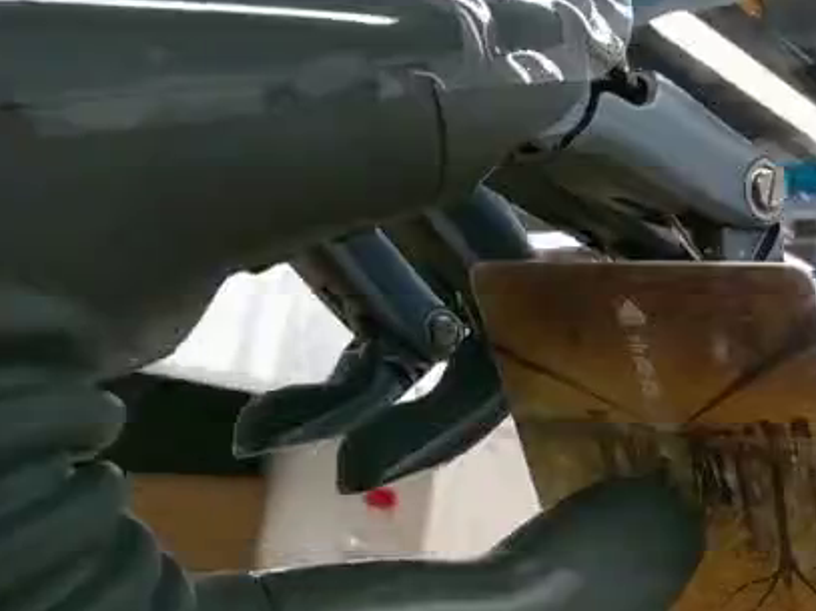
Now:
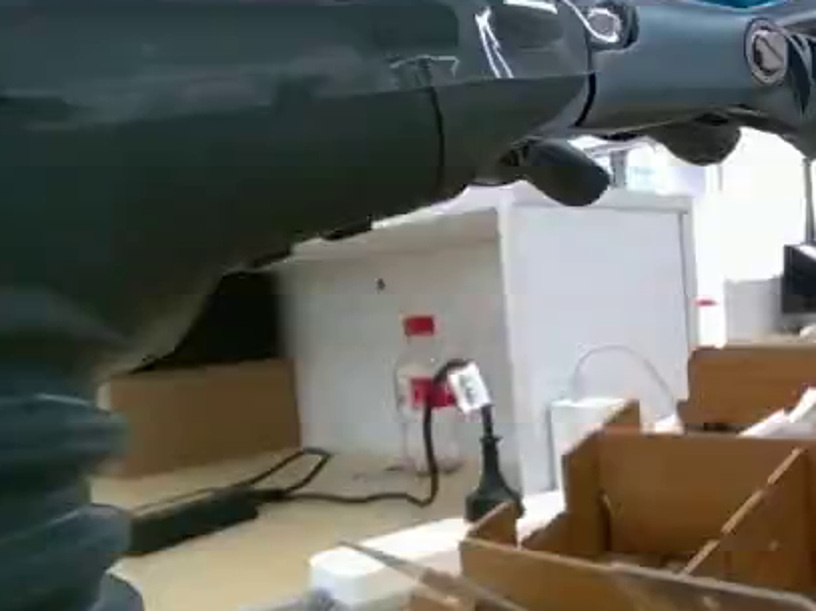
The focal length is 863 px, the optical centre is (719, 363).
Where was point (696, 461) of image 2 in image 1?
out of view
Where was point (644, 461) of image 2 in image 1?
out of view
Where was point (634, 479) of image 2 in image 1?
out of view
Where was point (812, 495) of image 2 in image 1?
out of view
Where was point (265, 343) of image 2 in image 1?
[246, 462]
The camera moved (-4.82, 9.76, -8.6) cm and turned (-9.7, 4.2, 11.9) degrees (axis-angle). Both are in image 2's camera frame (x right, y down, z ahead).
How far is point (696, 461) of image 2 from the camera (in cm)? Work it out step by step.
Same point in image 1: out of view, so can't triangulate
Depth ≈ 33.1 cm
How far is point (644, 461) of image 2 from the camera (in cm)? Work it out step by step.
Same point in image 1: out of view, so can't triangulate
Depth ≈ 34.4 cm
